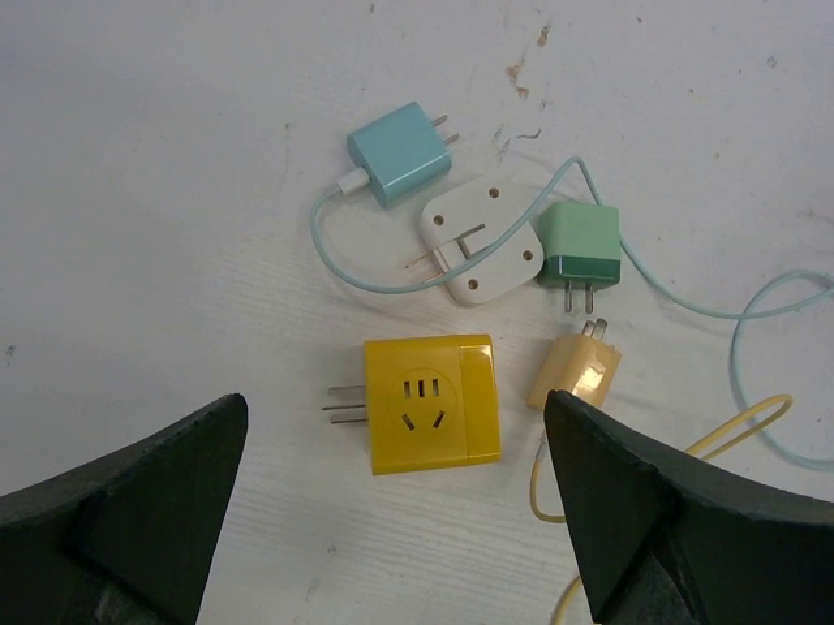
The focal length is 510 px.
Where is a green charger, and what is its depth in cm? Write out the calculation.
Pixel: (577, 233)
Endpoints: (545, 257), (619, 257)
Size in pixels = 619 - 545 = 74 px
Real size ≈ 4.1 cm
Distance from the camera = focal length × real size / size in pixels = 510 × 4.1 / 74 = 28.3 cm
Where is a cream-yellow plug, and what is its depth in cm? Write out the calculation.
Pixel: (580, 365)
Endpoints: (547, 354), (610, 382)
Size in pixels = √((610 - 547)² + (382 - 354)²) = 69 px
Real size ≈ 3.7 cm
Distance from the camera = focal length × real size / size in pixels = 510 × 3.7 / 69 = 27.3 cm
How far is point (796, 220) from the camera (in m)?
0.330
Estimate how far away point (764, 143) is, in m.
0.332
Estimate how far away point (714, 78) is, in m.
0.331
